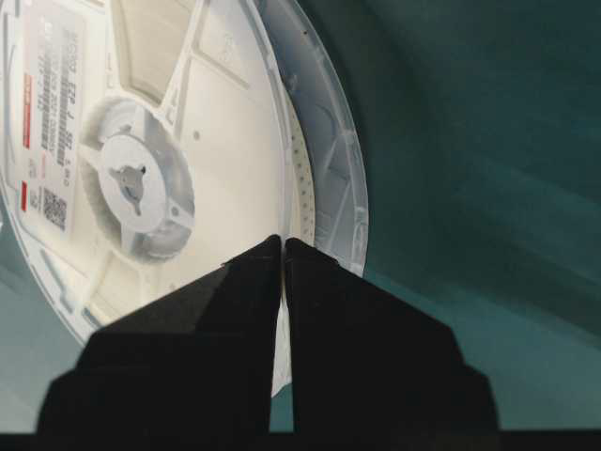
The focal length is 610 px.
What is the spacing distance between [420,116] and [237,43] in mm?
51

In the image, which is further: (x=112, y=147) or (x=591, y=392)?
(x=112, y=147)

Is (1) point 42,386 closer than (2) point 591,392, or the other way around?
(2) point 591,392

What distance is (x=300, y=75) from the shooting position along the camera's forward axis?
0.157 metres

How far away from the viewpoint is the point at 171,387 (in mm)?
79

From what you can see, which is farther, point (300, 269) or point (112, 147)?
point (112, 147)

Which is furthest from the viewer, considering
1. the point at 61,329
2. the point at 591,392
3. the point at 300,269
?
the point at 61,329

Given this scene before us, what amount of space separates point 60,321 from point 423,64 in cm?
21.7

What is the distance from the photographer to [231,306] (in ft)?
0.336

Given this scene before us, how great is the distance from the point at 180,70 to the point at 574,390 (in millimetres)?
135

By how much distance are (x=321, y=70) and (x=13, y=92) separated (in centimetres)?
13.2

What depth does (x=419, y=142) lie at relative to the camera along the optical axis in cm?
15.3

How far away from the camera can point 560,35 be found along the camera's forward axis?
12.7cm

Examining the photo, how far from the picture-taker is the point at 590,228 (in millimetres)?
136

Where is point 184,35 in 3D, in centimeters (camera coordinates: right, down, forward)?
(-3.1, -5.5, 17.0)

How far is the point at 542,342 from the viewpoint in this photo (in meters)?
0.151

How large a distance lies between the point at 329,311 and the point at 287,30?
0.284 ft

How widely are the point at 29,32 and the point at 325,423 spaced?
18.8cm

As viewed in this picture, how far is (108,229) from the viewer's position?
0.722ft

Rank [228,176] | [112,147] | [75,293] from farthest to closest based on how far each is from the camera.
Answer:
[75,293]
[112,147]
[228,176]

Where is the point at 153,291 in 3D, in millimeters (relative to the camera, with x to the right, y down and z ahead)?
(-50, 20, 214)

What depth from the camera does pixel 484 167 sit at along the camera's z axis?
145 millimetres

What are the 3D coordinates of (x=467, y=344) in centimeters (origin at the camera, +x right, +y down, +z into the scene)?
(4.6, 3.0, 16.4)
